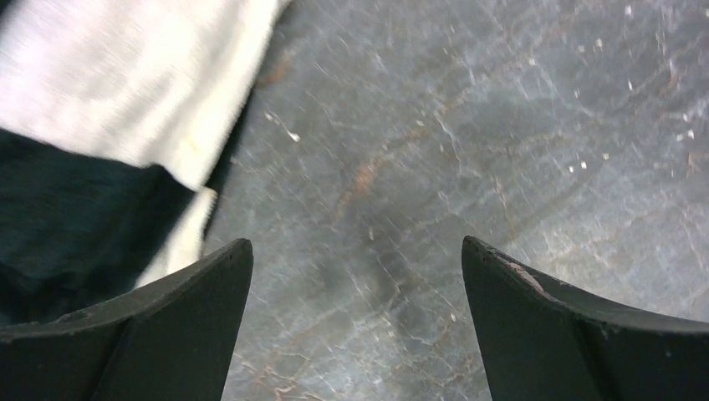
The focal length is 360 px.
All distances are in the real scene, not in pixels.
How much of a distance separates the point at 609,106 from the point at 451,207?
11.2 centimetres

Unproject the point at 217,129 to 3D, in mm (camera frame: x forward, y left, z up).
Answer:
(229, 91, 46)

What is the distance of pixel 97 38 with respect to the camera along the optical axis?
0.509 feet

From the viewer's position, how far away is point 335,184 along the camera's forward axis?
0.791 feet

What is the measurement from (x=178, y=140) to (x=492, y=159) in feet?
0.64

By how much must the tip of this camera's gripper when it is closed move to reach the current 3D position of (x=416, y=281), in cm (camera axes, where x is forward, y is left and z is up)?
(7.8, -3.7, -3.1)

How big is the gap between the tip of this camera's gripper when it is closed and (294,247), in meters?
0.10

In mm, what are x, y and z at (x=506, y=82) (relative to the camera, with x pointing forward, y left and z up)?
(229, -93, 76)

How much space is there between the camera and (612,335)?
0.201 feet

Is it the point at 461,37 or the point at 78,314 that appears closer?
the point at 78,314

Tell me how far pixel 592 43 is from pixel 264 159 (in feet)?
0.73

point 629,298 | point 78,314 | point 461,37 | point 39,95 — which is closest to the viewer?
point 78,314

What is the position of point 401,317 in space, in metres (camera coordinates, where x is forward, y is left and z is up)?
(0.226, -0.026, -0.072)

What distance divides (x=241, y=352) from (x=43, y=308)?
126 mm

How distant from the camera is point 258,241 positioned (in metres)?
0.25

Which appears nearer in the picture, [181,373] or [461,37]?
[181,373]

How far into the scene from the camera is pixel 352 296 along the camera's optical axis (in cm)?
23.3

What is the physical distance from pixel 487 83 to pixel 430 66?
0.04 m

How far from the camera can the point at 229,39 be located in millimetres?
214

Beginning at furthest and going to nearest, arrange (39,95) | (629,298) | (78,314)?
(629,298) → (39,95) → (78,314)

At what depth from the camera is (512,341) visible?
3.99 inches

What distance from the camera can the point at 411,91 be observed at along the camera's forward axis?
0.24m

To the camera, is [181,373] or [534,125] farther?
[534,125]

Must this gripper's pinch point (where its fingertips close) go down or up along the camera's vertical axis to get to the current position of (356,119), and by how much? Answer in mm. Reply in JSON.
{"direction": "up", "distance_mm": 73}

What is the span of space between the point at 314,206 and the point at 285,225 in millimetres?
24

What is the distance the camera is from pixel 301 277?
0.24 metres

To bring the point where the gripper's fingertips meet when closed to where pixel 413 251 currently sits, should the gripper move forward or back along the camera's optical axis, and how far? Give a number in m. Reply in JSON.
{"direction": "forward", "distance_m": 0.080}
